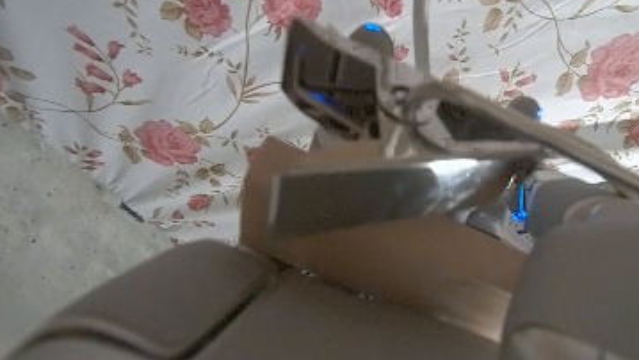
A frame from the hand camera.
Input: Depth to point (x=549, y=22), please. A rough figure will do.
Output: Around 38 centimetres
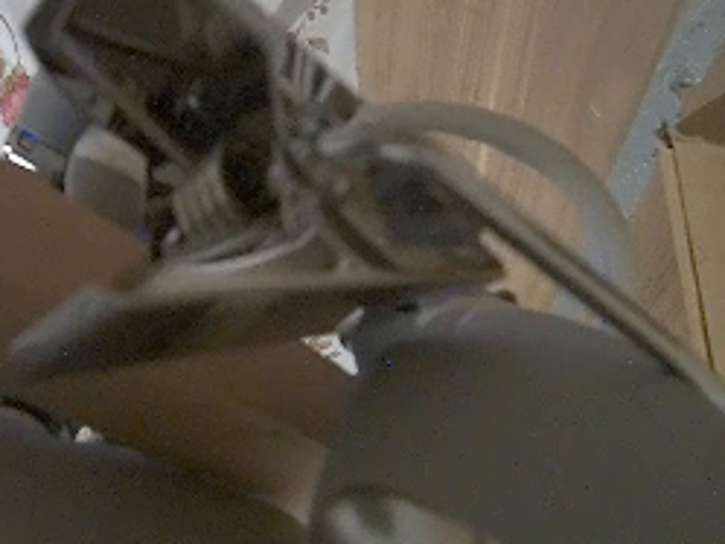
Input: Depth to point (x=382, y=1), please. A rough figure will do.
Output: Around 47 centimetres
